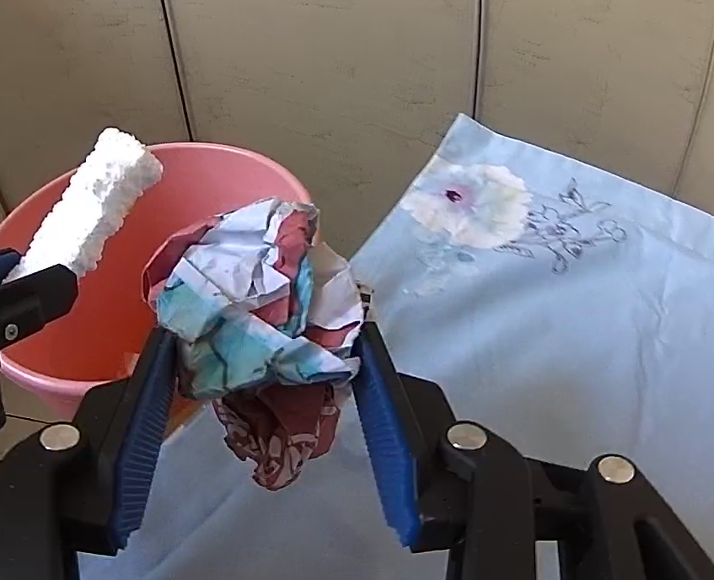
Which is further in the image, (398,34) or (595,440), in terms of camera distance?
(398,34)

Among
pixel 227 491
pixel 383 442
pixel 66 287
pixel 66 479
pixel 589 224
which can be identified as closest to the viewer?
pixel 66 479

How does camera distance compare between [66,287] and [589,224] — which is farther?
[589,224]

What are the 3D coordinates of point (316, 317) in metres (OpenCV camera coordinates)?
(-0.009, 0.006, 0.119)

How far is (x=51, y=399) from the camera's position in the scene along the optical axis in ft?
0.739

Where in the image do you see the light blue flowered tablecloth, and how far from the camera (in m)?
(598, 367), 0.241 m

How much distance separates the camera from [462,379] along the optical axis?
239mm

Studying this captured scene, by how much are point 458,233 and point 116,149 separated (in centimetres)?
19.6

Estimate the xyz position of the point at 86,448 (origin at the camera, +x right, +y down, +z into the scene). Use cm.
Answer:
(-4.2, 2.7, 7.3)

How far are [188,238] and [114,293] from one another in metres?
0.315

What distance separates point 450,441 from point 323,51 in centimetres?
61.1

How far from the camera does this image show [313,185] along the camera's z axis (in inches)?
29.60

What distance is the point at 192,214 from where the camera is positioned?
392 mm

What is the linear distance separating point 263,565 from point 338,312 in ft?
0.394

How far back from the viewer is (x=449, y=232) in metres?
0.303

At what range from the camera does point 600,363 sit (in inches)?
9.53

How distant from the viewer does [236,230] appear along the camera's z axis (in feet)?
0.419

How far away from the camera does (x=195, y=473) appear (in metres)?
0.200
